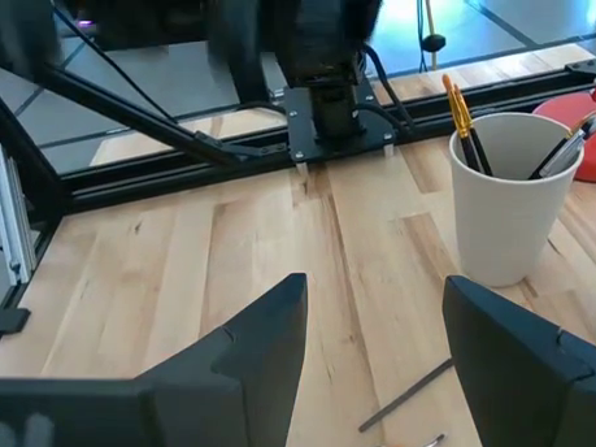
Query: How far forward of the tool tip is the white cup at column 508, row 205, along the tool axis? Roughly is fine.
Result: approximately 17 cm
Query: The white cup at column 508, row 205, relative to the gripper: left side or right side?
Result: right
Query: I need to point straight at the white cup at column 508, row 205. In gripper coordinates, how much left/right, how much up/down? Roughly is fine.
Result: 10 cm to the right, 2 cm down
